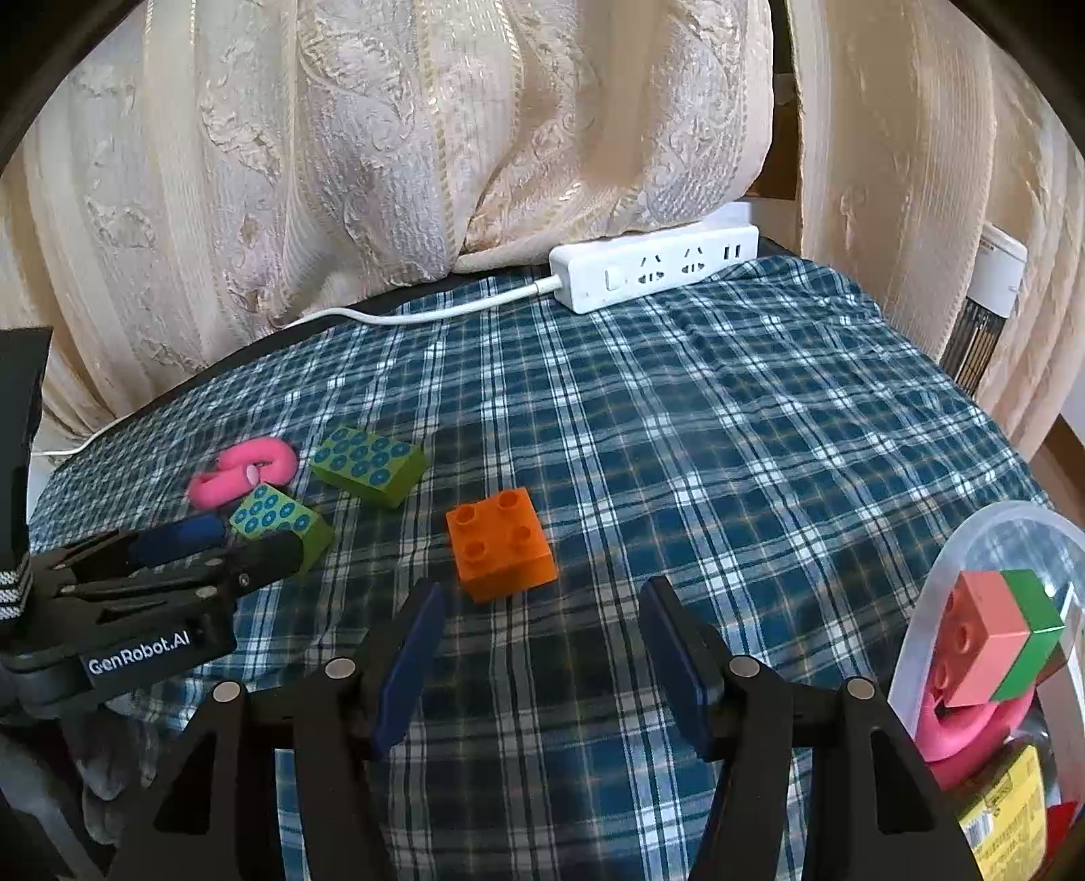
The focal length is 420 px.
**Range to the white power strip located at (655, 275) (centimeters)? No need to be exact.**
27 cm

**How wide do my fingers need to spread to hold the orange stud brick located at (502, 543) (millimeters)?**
32 mm

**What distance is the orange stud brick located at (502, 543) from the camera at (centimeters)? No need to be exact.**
14 cm

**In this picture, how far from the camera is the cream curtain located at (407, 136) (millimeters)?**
197 mm

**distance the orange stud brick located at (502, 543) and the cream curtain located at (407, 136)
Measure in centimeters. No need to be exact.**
27 cm

